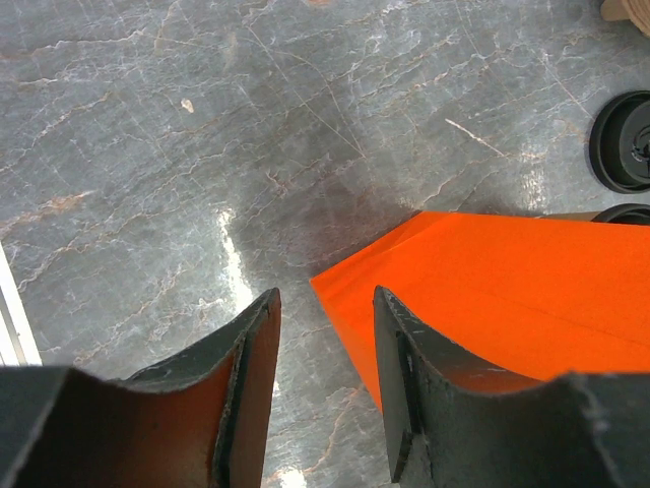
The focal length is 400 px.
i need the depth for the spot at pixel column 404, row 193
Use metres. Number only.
0.326
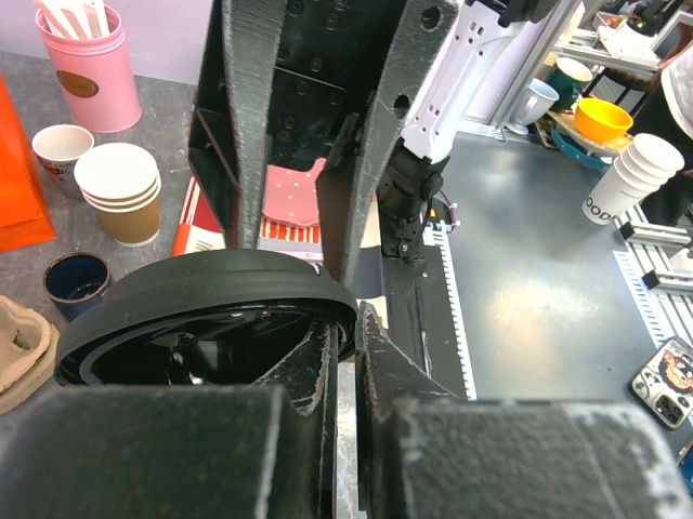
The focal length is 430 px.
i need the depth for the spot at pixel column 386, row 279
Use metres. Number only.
0.638
